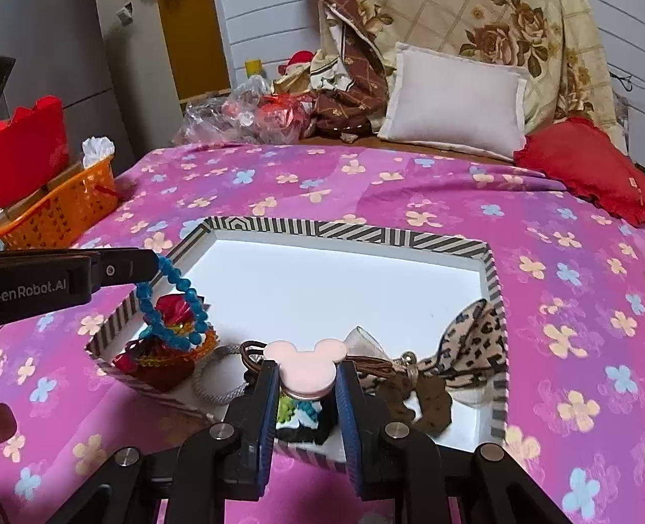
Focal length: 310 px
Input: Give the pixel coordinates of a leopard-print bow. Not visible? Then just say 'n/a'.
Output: (472, 332)
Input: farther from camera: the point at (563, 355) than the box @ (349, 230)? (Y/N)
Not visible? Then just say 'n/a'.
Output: N
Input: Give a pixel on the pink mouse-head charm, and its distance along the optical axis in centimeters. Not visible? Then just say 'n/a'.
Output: (306, 355), 12.9 cm
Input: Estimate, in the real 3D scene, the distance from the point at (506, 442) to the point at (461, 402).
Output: ~4.7 cm
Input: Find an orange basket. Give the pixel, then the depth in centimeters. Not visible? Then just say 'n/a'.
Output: (59, 215), 44.4 cm
